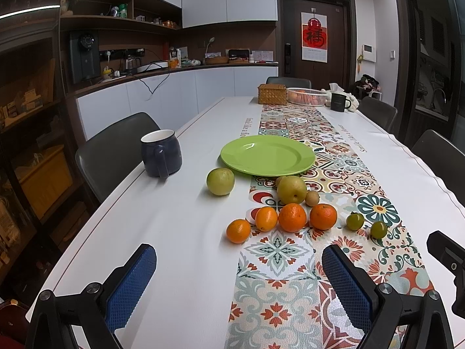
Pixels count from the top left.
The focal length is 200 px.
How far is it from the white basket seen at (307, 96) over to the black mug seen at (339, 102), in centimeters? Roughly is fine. 18 centimeters.
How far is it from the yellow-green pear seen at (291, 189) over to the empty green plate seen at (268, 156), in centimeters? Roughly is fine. 19 centimeters.
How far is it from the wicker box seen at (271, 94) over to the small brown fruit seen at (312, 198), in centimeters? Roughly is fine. 86 centimeters.
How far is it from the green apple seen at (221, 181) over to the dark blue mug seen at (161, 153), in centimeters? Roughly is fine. 14 centimeters.
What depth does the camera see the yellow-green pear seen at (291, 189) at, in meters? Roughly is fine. 0.31 meters.
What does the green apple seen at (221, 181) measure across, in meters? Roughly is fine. 0.05 meters.
